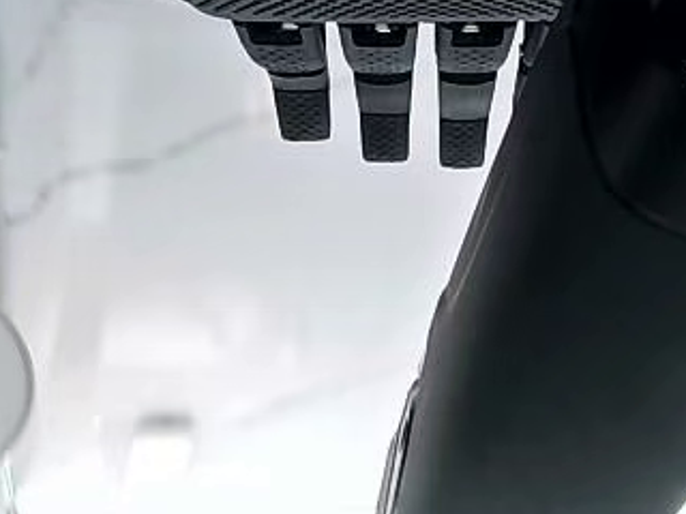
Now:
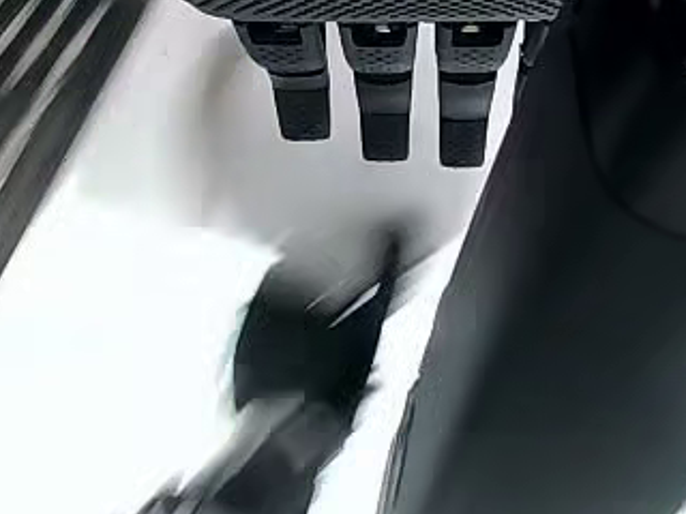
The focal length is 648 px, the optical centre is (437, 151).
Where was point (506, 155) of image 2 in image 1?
on the gripper
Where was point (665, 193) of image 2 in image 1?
on the gripper
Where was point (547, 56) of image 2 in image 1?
on the gripper
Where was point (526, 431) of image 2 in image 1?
on the gripper
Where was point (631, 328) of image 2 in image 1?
on the gripper
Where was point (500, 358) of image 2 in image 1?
on the gripper
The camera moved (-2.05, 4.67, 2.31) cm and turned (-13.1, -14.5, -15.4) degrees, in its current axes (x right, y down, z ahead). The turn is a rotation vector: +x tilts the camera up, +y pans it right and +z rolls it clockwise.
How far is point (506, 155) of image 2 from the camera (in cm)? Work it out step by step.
In image 1: it moves with the camera, so can't triangulate
Depth ≈ 7.8 cm
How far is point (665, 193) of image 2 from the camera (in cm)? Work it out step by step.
In image 1: it moves with the camera, so can't triangulate
Depth ≈ 6.2 cm
